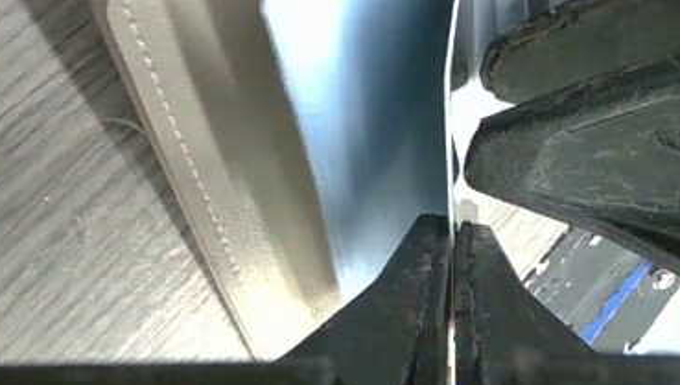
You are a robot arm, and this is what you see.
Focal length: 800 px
- depth to the point at column 421, row 269: 112 mm.
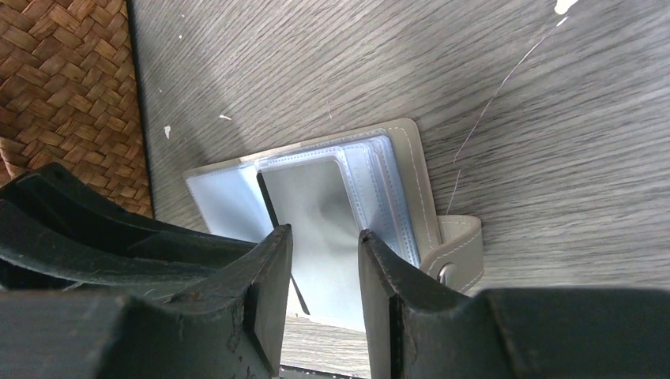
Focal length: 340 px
- depth to the point at column 224, row 106: 188 mm.
